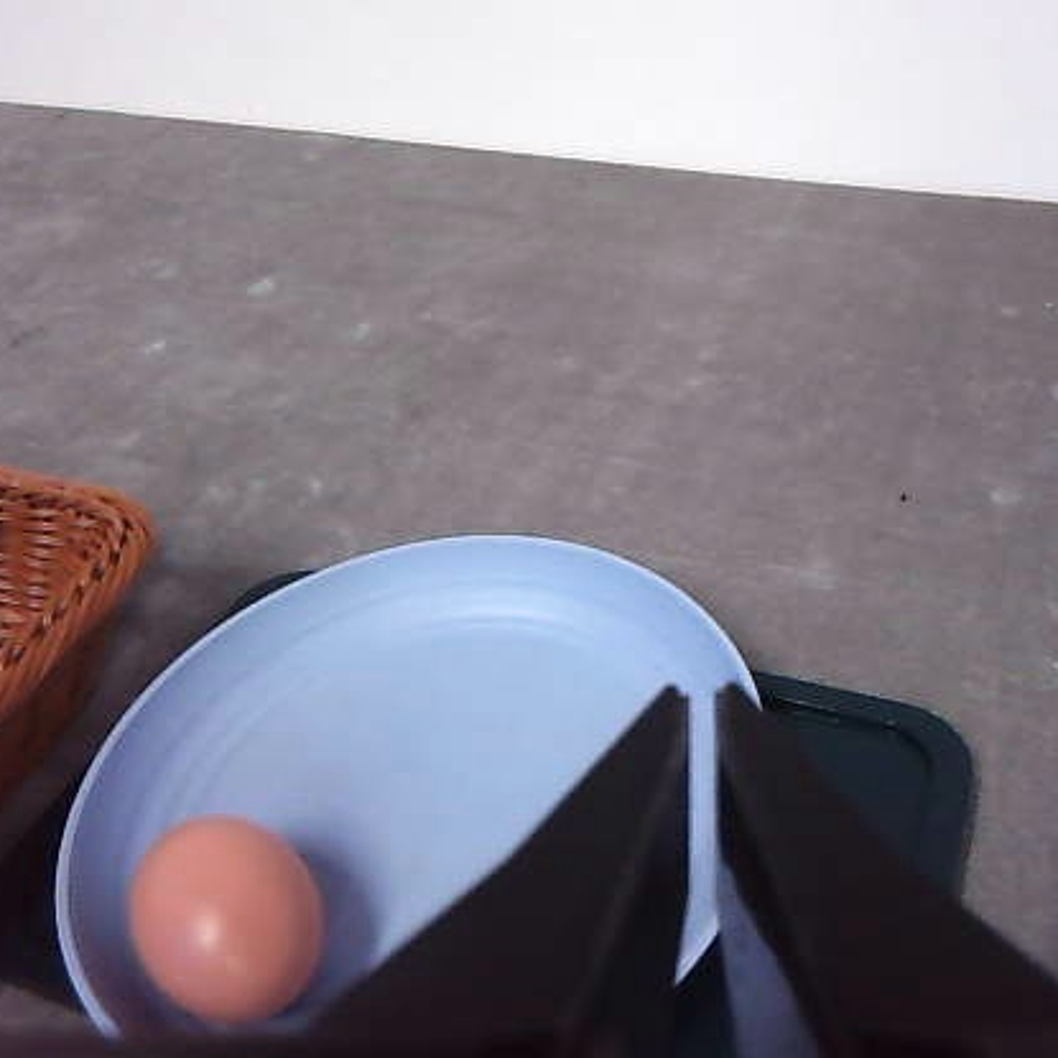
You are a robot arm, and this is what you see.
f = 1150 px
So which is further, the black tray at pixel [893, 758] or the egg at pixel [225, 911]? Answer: The black tray sits farther back.
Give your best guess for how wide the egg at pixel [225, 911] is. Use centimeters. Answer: 5 cm, roughly.
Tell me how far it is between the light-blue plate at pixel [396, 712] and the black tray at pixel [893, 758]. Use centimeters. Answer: Approximately 16 cm.
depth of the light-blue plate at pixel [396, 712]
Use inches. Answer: Around 15 in.
